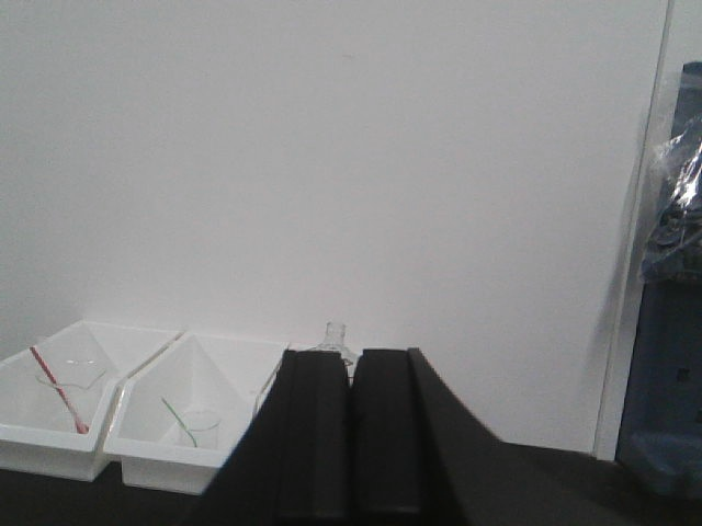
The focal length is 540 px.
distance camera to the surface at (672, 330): 712 mm
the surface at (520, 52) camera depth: 708 mm
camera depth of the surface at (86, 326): 798 mm
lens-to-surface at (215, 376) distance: 793 mm
